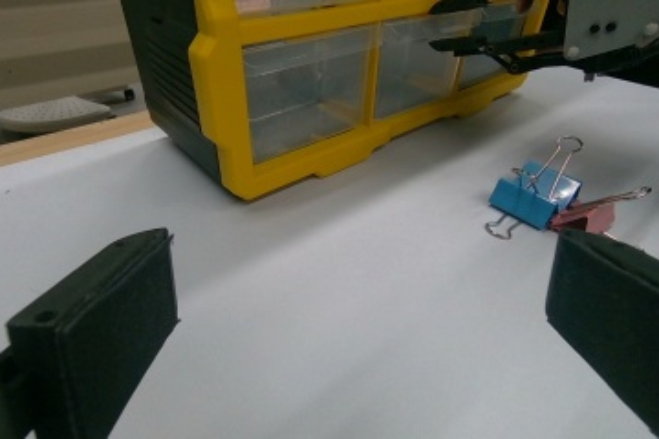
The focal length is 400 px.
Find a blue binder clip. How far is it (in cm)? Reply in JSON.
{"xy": [533, 196], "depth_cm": 26.7}
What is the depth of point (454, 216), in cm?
28.1
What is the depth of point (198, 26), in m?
0.22
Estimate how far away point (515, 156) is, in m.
0.35
